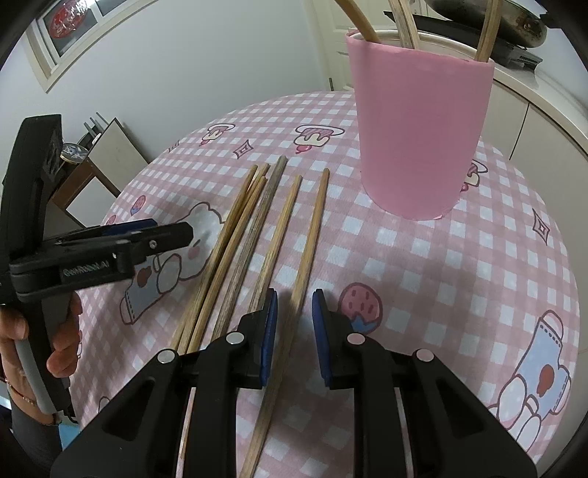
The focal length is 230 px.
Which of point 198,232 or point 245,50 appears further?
point 245,50

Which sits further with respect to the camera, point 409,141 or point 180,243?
point 180,243

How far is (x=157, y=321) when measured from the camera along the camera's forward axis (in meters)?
0.146

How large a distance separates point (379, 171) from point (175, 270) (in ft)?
0.549

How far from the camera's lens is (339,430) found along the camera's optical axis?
85 mm

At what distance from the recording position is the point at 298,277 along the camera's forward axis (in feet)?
0.449

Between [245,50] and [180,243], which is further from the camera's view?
[245,50]

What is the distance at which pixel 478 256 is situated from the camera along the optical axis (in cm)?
11.1

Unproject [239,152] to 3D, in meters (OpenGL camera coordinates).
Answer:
(-0.058, 0.096, -0.231)

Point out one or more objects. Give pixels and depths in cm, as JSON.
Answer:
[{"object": "pink cup", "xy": [419, 135], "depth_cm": 8.7}, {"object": "loose chopsticks", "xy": [257, 235], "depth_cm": 16.2}]

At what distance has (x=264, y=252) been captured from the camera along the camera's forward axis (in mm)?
155

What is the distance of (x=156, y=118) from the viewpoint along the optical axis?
111.7 cm

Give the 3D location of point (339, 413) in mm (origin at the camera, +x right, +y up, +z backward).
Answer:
(24, -90, -91)

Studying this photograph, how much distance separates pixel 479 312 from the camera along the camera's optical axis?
95 mm

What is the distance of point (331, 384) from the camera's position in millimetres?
67

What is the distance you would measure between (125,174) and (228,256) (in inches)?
44.75

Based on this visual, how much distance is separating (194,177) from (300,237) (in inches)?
6.00

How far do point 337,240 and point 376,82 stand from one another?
98 millimetres
